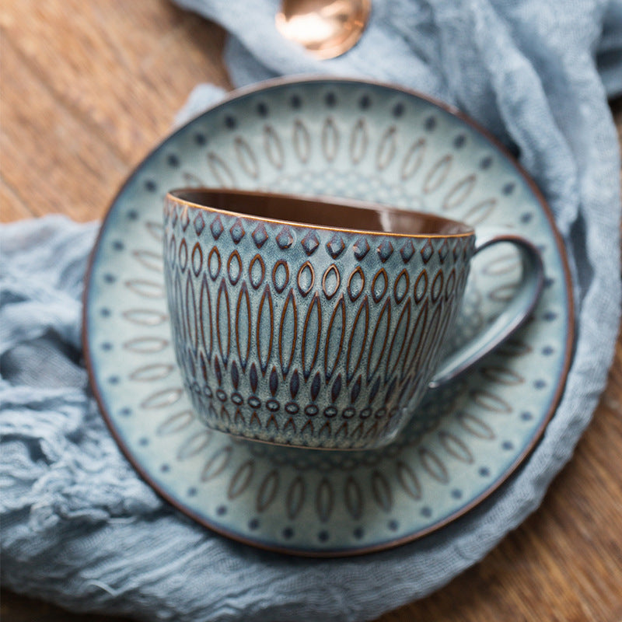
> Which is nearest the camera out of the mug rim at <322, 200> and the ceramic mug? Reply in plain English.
Measured from the camera, the closer of the mug rim at <322, 200> and the ceramic mug is the ceramic mug.
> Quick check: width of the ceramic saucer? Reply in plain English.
For the ceramic saucer, the width is 15.9 cm.
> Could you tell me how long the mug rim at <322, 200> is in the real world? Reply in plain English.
The maximum extent of the mug rim at <322, 200> is roughly 9.6 cm.
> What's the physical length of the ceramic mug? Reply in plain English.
Measured along its longest side, the ceramic mug is about 9.8 cm.
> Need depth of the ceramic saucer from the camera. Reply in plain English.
Relative to the camera, the ceramic saucer sits at a depth of 32.3 cm.
